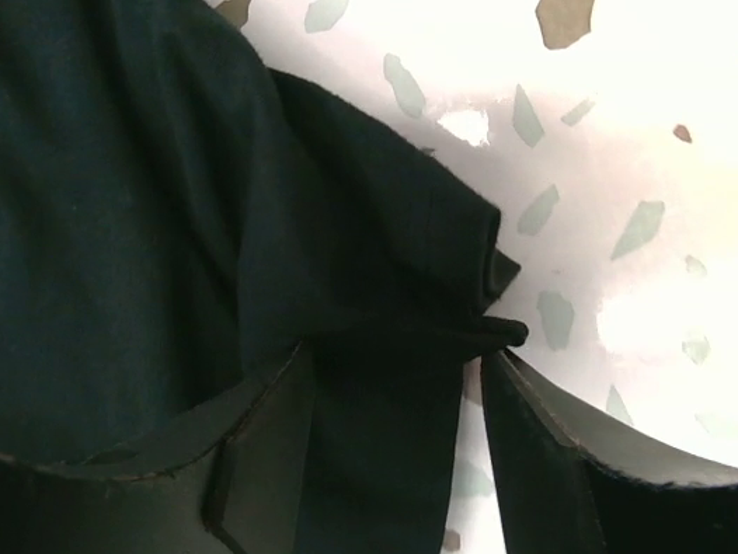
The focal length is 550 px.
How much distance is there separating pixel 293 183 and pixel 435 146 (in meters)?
0.039

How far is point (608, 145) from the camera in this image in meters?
0.137

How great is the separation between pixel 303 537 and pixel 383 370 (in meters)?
0.058

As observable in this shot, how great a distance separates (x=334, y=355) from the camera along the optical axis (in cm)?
15.7

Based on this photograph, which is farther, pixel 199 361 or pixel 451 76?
pixel 199 361

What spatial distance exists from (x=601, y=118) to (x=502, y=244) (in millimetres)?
41

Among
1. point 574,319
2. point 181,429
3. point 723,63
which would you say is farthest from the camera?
point 574,319

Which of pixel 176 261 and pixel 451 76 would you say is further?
pixel 176 261

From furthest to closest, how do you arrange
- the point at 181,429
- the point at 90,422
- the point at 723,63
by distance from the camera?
the point at 90,422 → the point at 723,63 → the point at 181,429

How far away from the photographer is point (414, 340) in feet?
0.495

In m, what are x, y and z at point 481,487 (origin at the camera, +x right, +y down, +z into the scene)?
(0.036, 0.066, 0.170)

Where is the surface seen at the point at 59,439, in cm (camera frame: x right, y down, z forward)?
(-9.9, 5.2, 18.0)

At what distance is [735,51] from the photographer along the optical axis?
0.124 m

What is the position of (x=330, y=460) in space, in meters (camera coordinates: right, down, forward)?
(-0.011, 0.055, 0.164)

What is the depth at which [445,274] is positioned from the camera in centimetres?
15.0

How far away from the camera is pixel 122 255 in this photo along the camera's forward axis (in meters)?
0.162

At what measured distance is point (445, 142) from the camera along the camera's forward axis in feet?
0.486

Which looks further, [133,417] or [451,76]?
[133,417]

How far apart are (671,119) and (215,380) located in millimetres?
145

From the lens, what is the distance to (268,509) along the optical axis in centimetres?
9.6

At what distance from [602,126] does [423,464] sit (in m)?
0.108

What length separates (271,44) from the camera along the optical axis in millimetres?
155

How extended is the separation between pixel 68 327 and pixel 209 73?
8.8 centimetres
